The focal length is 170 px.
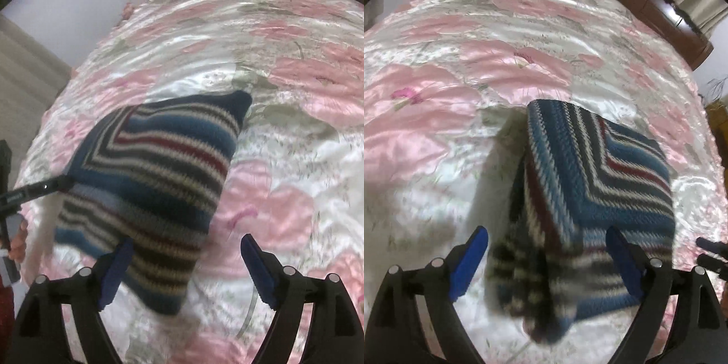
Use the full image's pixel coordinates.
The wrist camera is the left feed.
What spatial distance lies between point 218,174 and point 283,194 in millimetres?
96

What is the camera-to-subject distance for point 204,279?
0.634 ft

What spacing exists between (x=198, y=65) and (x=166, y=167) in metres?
0.274

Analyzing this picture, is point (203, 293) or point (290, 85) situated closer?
point (203, 293)

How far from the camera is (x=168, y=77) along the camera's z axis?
329 millimetres

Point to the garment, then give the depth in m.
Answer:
(159, 167), 0.180 m

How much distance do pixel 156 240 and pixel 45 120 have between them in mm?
751

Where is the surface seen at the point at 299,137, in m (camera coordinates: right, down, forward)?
(0.169, -0.067, 0.204)

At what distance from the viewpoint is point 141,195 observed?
0.177 m

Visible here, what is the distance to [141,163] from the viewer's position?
0.621ft

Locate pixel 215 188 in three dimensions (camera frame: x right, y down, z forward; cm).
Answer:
(3.6, 0.8, 18.4)

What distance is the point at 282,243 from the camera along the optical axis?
0.576 ft

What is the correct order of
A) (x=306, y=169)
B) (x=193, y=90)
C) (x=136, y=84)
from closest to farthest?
(x=306, y=169) → (x=193, y=90) → (x=136, y=84)

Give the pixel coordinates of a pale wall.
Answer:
(4, 93)

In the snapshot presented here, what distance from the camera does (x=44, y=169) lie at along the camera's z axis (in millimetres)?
405

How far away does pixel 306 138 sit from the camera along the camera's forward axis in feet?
0.651

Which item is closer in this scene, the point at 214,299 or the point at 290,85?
the point at 214,299

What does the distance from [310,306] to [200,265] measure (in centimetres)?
16.1

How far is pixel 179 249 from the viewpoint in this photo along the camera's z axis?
0.544 ft
